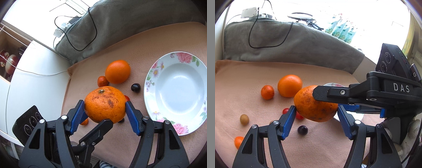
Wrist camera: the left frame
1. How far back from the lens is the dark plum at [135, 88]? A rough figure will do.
Seen from the camera, the dark plum at [135, 88] lies at a depth of 18 cm.
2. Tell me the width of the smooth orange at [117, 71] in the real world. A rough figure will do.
In reality, the smooth orange at [117, 71] is 7 cm wide.
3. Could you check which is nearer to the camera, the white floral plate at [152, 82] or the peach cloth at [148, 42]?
Between the white floral plate at [152, 82] and the peach cloth at [148, 42], the one that comes first in depth is the white floral plate.
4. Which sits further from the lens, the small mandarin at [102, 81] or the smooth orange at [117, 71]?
Of the smooth orange at [117, 71] and the small mandarin at [102, 81], the one with the larger depth is the small mandarin.
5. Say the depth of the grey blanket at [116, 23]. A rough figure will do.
The grey blanket at [116, 23] appears at a camera distance of 21 cm.
